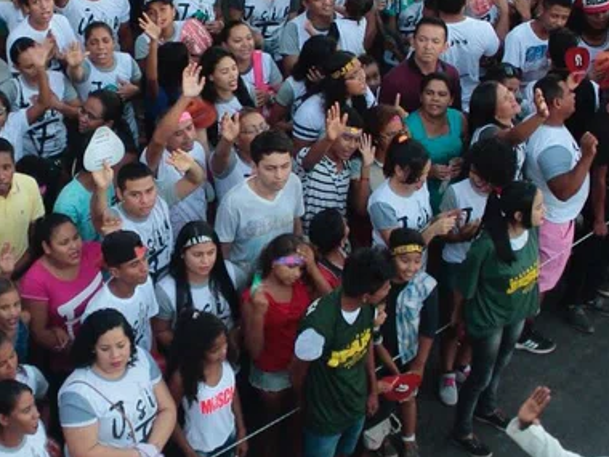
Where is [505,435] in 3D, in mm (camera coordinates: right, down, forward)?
(1064, 1111, 7958)

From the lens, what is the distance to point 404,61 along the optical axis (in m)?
8.68

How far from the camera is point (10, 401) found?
5.48m

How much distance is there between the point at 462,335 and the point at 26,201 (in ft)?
8.28

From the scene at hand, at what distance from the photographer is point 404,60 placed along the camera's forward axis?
907 cm

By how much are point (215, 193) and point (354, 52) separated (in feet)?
5.16

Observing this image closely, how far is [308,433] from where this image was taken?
6552mm

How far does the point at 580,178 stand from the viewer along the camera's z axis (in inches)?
311

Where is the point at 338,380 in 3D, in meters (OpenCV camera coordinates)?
(0.15, 0.68, 6.47)

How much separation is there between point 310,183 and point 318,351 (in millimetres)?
1445

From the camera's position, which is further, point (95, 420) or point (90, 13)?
point (90, 13)

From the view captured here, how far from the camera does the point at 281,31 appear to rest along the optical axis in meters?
8.89

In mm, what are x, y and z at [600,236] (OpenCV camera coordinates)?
(1702, 46, 8711)

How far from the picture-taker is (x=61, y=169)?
25.8 feet

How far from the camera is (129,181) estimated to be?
22.1 feet

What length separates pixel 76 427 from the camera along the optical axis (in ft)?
19.2

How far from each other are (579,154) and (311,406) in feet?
7.86

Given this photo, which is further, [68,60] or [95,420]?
[68,60]

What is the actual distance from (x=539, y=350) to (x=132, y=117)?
2737 millimetres

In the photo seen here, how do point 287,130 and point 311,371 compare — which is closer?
point 311,371

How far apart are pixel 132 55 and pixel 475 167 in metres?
2.36
